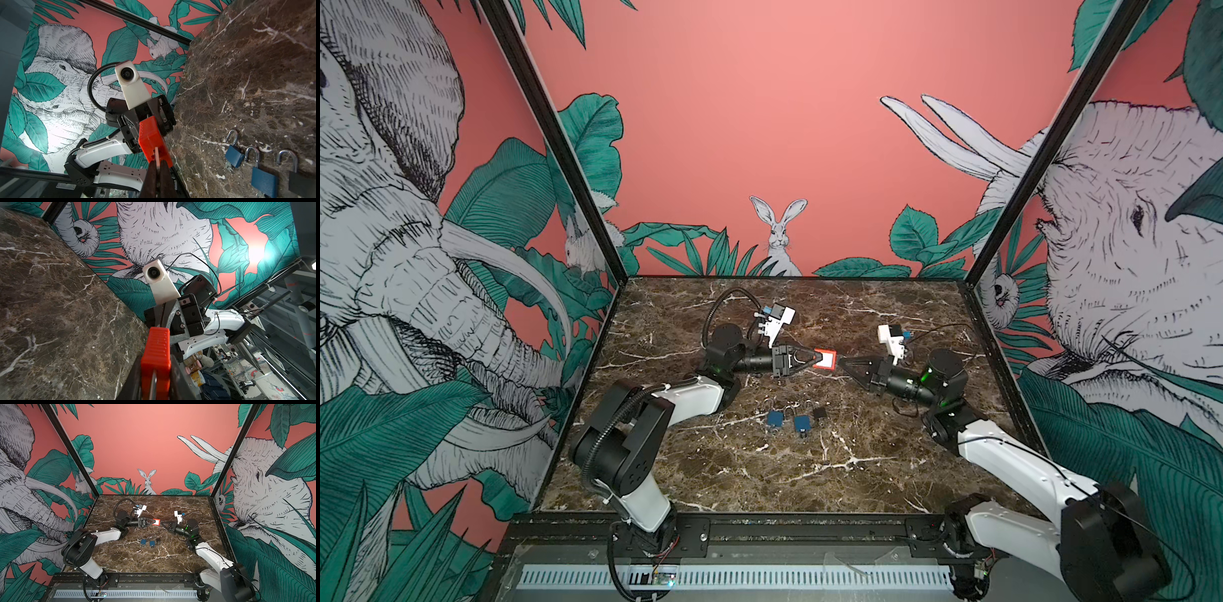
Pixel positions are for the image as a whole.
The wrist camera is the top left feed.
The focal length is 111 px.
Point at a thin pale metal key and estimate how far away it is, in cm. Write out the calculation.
Pixel: (157, 155)
Opposite edges: (155, 147), (158, 170)
Size in pixels = √((158 - 155)² + (170 - 147)²) = 23 px
True size ≈ 1.9 cm
Distance from the camera = focal length · true size / size in pixels = 111 · 1.9 / 23 = 9.2 cm
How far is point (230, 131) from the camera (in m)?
0.299
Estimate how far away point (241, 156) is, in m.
0.253
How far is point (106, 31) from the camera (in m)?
0.703
